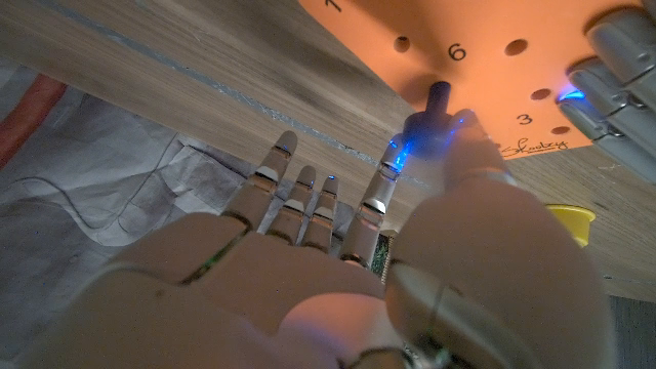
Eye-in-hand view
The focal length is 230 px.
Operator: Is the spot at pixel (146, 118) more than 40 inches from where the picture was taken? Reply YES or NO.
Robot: NO
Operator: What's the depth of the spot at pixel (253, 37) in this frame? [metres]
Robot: about 0.173 metres
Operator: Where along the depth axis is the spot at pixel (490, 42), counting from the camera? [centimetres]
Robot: about 11.6 centimetres
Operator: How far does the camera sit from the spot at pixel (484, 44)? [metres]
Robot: about 0.118 metres
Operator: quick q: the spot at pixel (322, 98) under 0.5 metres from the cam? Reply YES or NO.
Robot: YES
